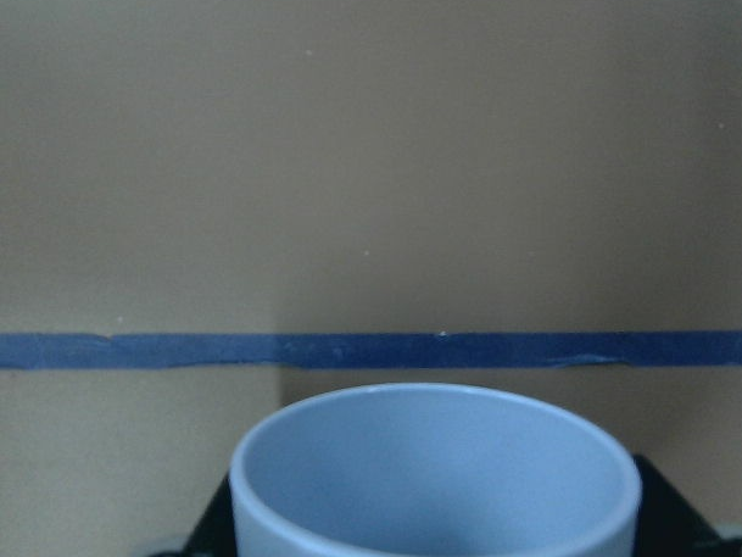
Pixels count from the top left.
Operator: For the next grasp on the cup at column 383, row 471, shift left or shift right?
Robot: My answer: left.
